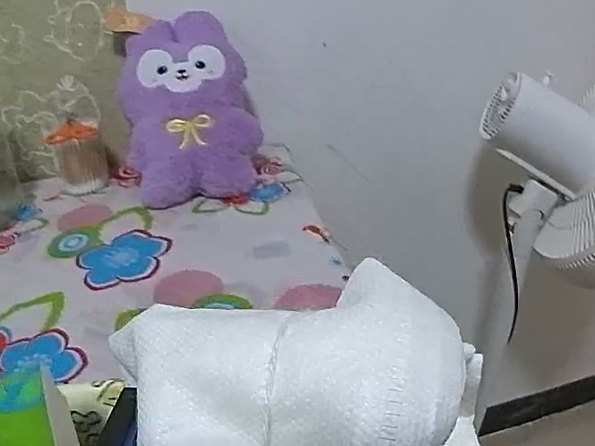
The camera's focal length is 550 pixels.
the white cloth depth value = 9.2 cm
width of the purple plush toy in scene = 12.4 cm
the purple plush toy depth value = 52.4 cm
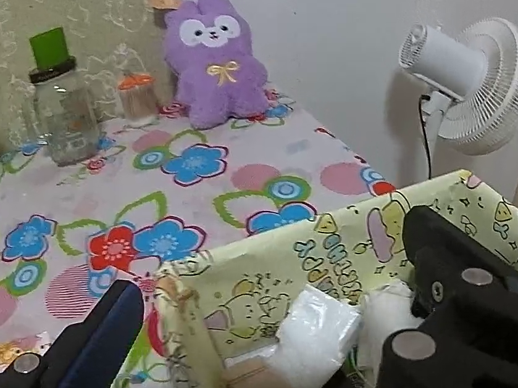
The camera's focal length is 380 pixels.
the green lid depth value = 39.8 cm
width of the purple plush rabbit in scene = 11.8 cm
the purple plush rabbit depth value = 51.2 cm
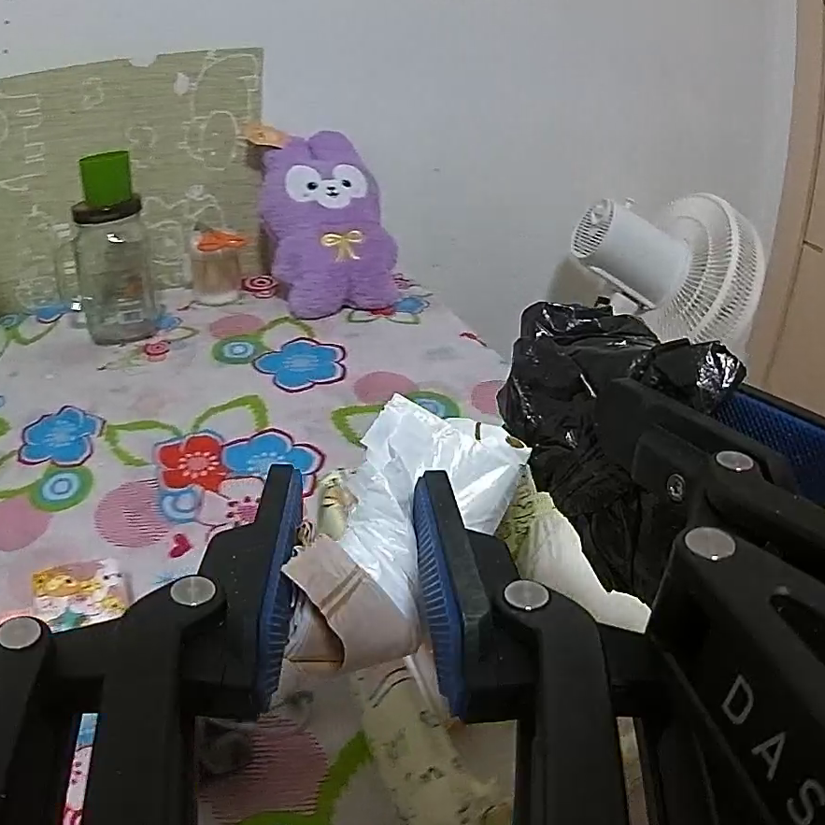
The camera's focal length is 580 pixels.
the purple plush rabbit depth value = 59.6 cm
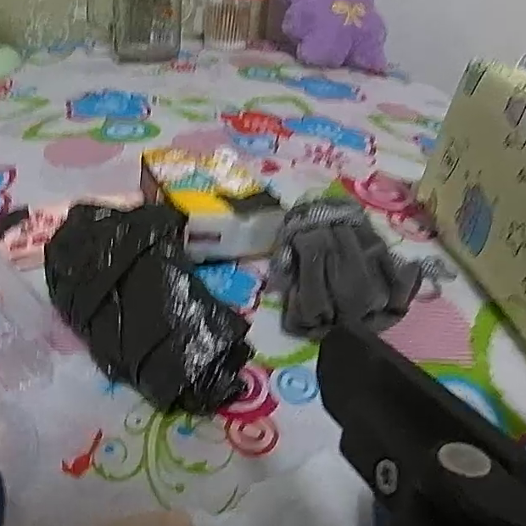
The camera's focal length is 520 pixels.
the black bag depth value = 17.4 cm
